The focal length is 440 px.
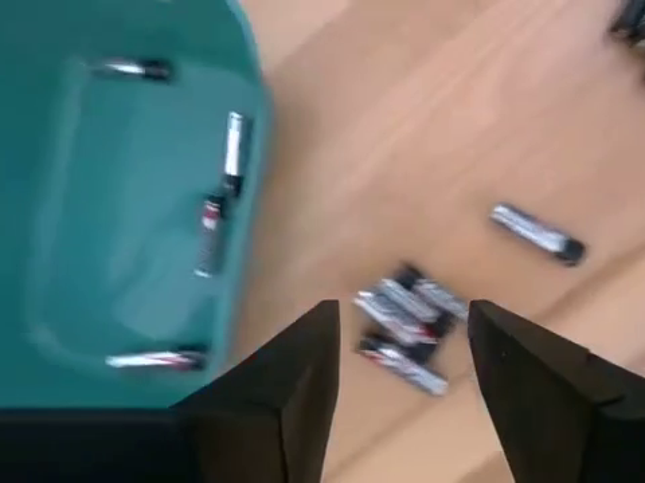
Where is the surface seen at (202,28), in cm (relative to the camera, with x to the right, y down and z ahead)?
(-5.2, -9.4, 19.7)

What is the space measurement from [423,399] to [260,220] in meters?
0.131

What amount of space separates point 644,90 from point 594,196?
0.188ft

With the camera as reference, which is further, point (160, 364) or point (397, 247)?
point (160, 364)

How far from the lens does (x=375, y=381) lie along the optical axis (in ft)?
0.765

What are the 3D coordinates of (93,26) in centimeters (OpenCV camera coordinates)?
(-10.8, -10.3, 21.8)

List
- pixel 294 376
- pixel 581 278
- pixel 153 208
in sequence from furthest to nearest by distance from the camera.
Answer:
pixel 153 208 > pixel 581 278 > pixel 294 376

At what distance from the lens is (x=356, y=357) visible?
0.234 metres

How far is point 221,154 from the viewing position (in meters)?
0.236

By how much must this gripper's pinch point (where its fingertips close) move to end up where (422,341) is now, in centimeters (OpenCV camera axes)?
(3.1, 3.1, 11.0)

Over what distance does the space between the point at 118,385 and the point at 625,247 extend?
0.932ft

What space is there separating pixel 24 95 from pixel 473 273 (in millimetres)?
243

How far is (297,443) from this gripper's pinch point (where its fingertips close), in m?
0.047

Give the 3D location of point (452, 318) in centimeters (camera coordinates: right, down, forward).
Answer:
(6.7, 4.0, 21.7)

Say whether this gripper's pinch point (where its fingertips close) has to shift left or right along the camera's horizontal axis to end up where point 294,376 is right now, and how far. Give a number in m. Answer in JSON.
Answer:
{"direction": "left", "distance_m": 0.025}

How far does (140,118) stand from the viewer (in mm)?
243

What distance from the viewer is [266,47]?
23.1 cm

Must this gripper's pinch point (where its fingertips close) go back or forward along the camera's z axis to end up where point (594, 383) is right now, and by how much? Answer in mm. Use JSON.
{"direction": "back", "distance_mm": 48}

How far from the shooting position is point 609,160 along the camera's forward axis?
0.675ft

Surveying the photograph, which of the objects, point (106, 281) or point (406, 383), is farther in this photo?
point (106, 281)

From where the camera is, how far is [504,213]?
213 mm

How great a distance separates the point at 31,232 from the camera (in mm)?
252

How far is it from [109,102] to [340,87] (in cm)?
12.5

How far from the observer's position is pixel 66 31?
0.220m

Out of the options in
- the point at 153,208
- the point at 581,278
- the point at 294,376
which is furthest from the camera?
the point at 153,208

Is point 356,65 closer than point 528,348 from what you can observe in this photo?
No

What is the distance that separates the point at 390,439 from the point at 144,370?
142mm
